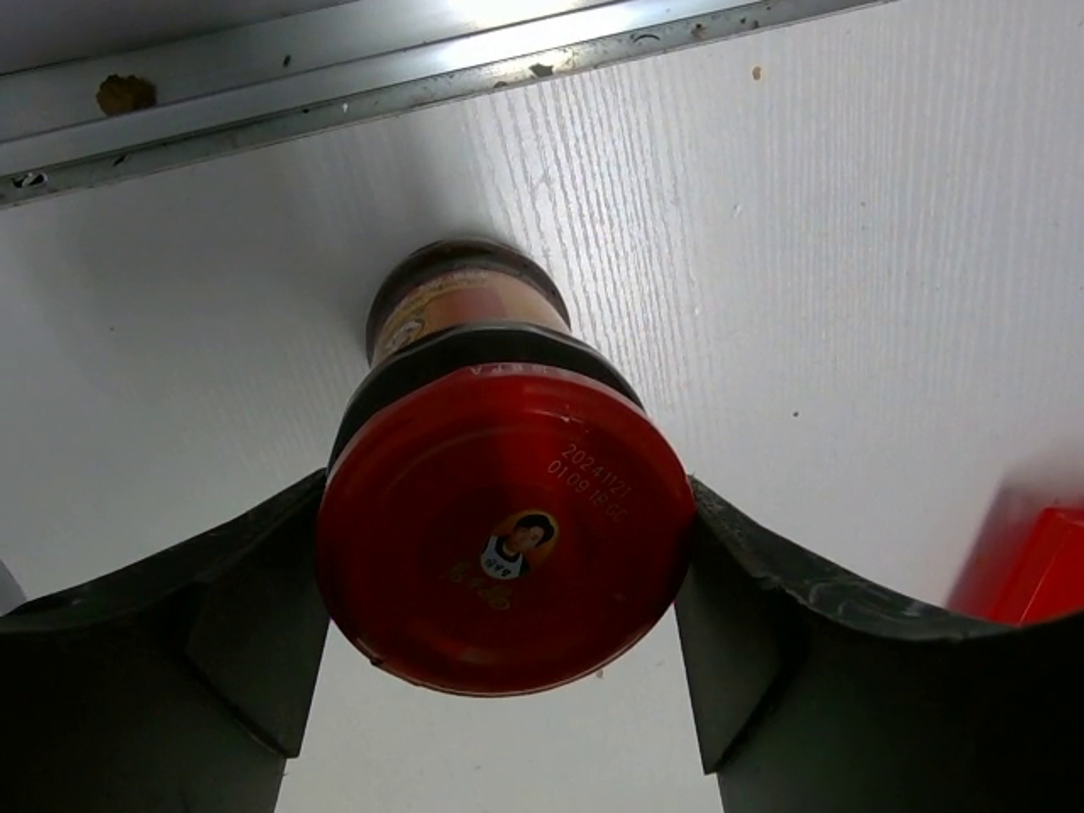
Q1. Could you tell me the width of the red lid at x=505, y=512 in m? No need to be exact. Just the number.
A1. 0.06

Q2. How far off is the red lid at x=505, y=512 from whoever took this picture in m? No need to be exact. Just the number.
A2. 0.11

